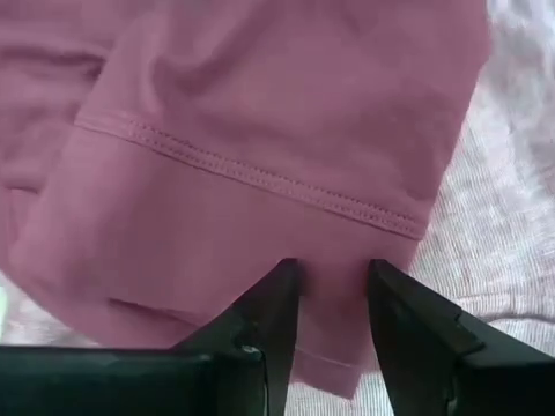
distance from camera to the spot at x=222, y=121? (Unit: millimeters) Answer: 104
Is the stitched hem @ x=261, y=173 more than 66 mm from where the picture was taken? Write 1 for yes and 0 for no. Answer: 1
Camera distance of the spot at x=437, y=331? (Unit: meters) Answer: 0.064
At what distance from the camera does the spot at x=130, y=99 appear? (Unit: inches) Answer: 4.0
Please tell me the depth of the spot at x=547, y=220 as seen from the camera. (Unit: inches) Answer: 4.5
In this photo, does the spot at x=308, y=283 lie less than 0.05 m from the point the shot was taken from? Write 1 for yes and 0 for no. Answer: 0
